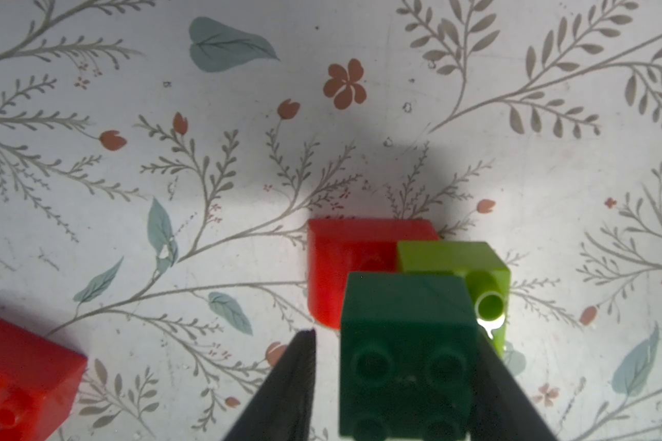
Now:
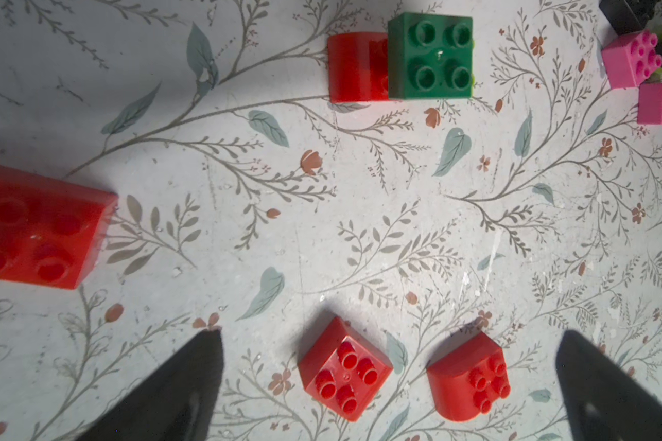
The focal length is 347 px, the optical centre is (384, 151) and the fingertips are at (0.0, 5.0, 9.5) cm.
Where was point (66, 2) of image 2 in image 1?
[44, 180]
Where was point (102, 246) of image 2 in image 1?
[75, 399]
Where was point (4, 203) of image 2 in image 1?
out of view
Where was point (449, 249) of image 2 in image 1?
out of view
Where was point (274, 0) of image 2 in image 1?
[241, 169]
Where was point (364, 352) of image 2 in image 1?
out of view
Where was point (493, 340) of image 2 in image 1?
out of view
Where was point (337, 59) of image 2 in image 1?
[314, 258]
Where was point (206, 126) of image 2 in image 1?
[165, 304]
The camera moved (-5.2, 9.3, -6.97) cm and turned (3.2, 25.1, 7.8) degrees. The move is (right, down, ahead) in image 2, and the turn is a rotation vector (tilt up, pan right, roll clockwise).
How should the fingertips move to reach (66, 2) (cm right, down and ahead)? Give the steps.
Same point in image 1: (44, 180)
Lens distortion: small
Without the rotation = (44, 180) rotated by (-3.2, -25.1, -7.8) degrees = (-537, 354)
Disparity in x = -537 - 66 = -603 px
Pixels from centre = -537 - 384 = -921 px
Depth = (focal length * move right - pixels from centre * move ahead) / disparity = (347 * (-5.2) - (-921) * (-6.97)) / (-603) = (-1804.4 - 6419.37) / (-603) = -8223.77 / (-603) = 13.6 cm
Right of the camera ~ -12.5 cm
Down from the camera ~ -5.5 cm
From the fingertips = (right, down, depth) - fingertips = (-12.5, -5.5, 13.6) - (0.0, 5.0, 9.5) = (-12.5, -10.5, 4.1) cm
Between the fingers? no
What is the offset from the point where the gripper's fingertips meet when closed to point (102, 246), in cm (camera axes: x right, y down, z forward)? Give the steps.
Same point in image 1: (75, 399)
Lens distortion: small
Without the rotation = (75, 399) rotated by (-3.2, -25.1, -7.8) degrees = (-379, 765)
Disparity in y = 765 - 246 = 519 px
Pixels from centre = 765 - 151 = 614 px
Depth = (focal length * move down - pixels from centre * move ahead) / disparity = (347 * 9.3 - 614 * (-6.97)) / 519 = (3227.1 - (-4279.58)) / 519 = 7506.68 / 519 = 14.5 cm
Right of the camera ~ -11.9 cm
Down from the camera ~ 3.7 cm
From the fingertips = (right, down, depth) - fingertips = (-11.9, 3.7, 14.5) - (0.0, 5.0, 9.5) = (-11.9, -1.3, 5.0) cm
Between the fingers? no
